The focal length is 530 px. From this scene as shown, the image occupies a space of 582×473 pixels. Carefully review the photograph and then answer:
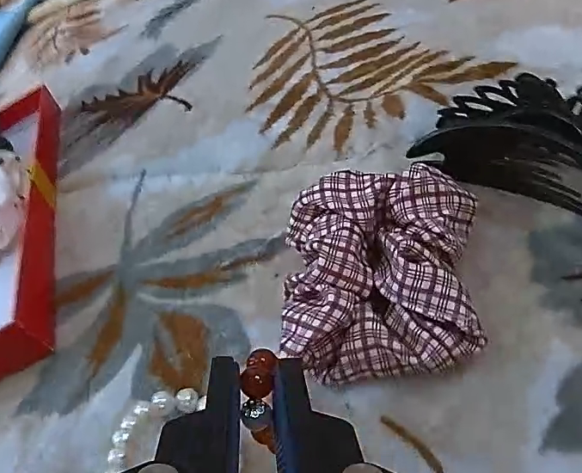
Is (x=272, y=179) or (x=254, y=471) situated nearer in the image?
(x=254, y=471)

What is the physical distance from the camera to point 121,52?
1.431 feet

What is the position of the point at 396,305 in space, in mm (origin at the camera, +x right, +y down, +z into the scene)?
(36, 24, 178)

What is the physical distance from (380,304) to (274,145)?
127 millimetres

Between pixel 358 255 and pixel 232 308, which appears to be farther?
pixel 232 308

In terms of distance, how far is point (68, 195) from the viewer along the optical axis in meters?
0.321

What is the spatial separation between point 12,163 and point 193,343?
0.180m

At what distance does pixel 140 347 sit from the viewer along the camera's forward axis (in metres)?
0.228

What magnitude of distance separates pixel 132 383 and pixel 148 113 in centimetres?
19.9

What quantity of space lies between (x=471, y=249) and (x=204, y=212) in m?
0.135

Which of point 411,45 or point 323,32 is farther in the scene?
point 323,32

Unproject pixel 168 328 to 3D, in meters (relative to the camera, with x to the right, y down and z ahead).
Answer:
(-0.055, 0.041, 0.230)

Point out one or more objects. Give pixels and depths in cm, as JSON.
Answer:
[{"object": "checked scrunchie", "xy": [381, 279], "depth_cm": 18.4}]

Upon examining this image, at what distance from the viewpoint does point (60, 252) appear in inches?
11.40

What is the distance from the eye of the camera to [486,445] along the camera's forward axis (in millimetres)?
153

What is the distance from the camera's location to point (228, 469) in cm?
8.3

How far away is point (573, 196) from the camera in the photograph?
19.5cm

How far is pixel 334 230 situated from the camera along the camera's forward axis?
195 millimetres
